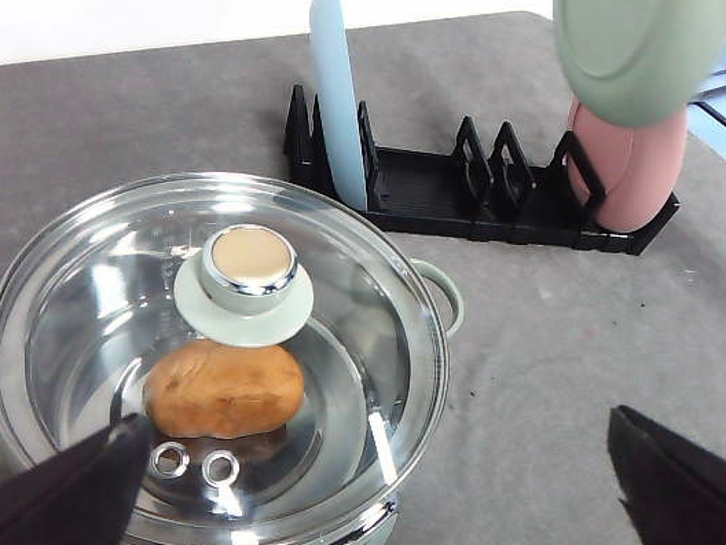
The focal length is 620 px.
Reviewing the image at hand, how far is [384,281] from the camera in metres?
0.42

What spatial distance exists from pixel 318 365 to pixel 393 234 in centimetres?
21.3

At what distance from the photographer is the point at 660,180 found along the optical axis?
0.58 meters

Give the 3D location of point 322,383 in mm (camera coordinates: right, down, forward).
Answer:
(-30, 81, 460)

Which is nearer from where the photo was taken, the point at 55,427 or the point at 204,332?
the point at 204,332

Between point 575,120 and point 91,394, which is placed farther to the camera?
point 575,120

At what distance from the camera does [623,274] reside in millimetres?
682

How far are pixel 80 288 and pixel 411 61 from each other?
636mm

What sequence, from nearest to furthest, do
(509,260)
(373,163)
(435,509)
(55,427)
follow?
(55,427)
(435,509)
(373,163)
(509,260)

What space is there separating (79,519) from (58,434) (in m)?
0.30

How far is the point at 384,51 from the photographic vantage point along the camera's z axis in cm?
87.9

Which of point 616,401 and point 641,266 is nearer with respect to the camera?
point 616,401

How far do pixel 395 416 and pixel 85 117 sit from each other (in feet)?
1.55

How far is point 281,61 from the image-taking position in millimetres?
799

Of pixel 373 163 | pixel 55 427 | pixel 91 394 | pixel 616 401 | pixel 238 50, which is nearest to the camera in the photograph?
pixel 55 427

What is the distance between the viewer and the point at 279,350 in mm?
392

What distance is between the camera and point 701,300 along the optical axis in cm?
68.4

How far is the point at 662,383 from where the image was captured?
588 millimetres

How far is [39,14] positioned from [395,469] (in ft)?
1.98

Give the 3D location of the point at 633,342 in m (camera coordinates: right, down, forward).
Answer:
(0.270, 0.070, 0.616)

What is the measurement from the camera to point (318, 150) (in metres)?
0.62

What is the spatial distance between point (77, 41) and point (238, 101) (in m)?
0.18

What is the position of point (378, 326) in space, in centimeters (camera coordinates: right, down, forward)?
(1.1, 3.7, 42.8)
